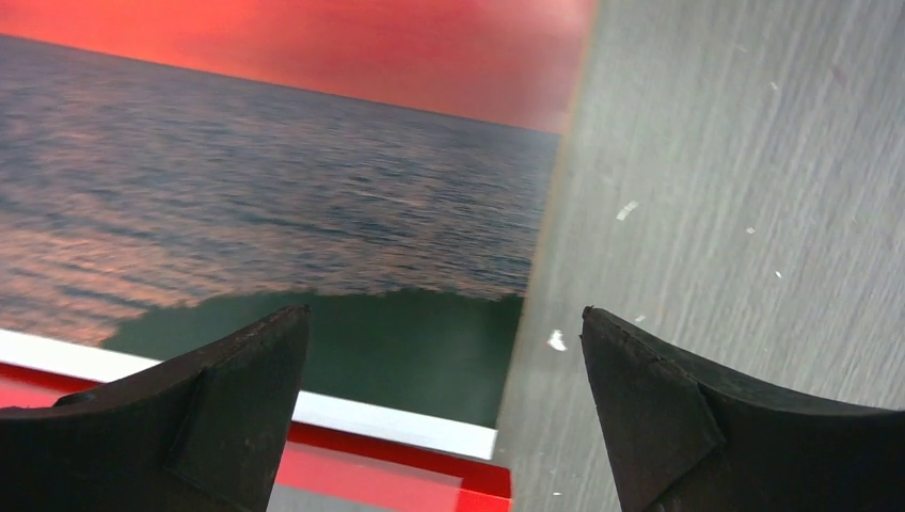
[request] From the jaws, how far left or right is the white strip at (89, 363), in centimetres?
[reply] It's 17.3 centimetres to the left.
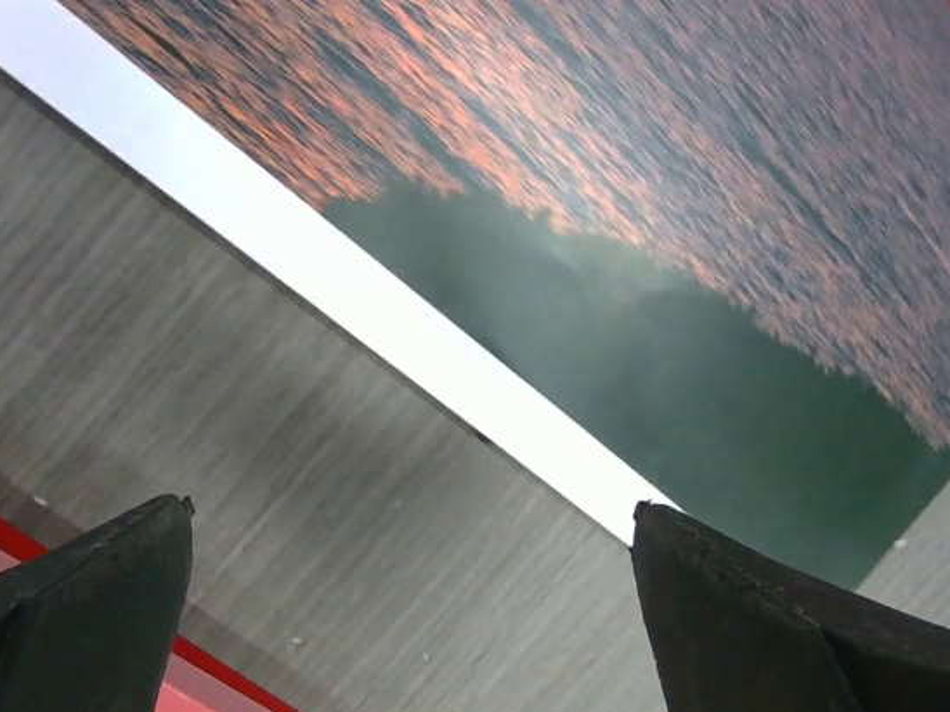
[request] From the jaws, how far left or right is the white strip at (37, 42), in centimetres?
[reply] It's 6.9 centimetres to the left.
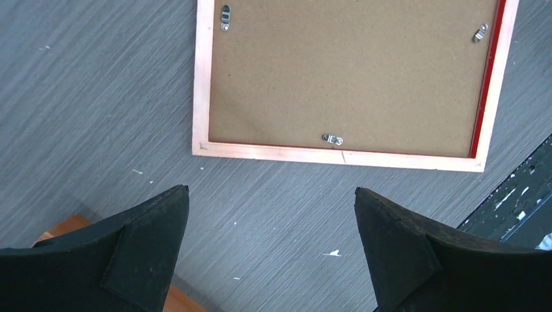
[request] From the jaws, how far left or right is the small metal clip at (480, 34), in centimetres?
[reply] It's 23.4 centimetres to the right.
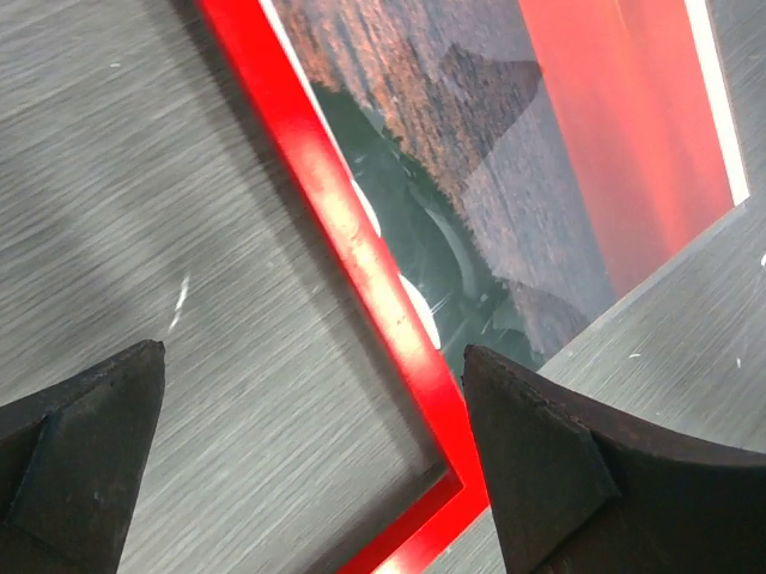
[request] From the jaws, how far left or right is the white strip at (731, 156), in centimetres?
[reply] It's 29.4 centimetres to the right.
